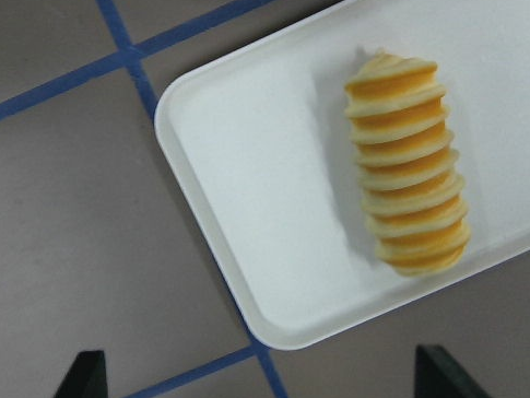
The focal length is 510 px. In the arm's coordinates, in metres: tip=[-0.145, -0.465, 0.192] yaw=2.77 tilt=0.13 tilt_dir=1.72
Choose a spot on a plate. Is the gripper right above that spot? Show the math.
Plate: pixel (252, 126)
Spot straight below the gripper: (217, 193)
Gap right in the picture ≈ 0.026 m
Gap up in the picture ≈ 0.047 m
Picture right, in the arm's axes = (cos(yaw), sin(yaw)) = (cos(2.77), sin(2.77)) = (-0.932, 0.363)
Picture up, in the arm's axes = (-sin(yaw), cos(yaw)) = (-0.363, -0.932)
Move = gap right × picture right + gap up × picture up = 0.026 × (-0.932, 0.363) + 0.047 × (-0.363, -0.932) = (-0.041, -0.034) m
New position = tip + move = (-0.145, -0.465) + (-0.041, -0.034) = (-0.186, -0.499) m
Distance to move = √((-0.041)² + (-0.034)²) = 0.053 m
Lined up (within 0.02 m)? 0.053 ≥ 0.02, so no
